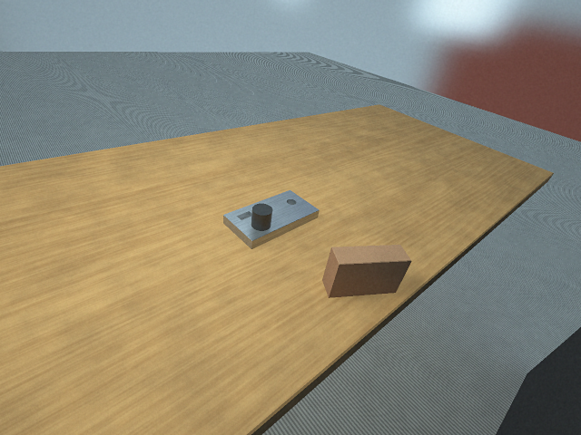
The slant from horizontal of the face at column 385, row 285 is 90°.
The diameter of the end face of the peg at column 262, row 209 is 30 mm.
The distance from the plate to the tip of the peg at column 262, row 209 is 29 mm.
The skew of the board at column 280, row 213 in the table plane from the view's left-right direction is 43°.
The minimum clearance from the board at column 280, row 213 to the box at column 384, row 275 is 102 mm.
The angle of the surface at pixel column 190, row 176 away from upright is 90°.
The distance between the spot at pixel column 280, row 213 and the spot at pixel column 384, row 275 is 192 mm.
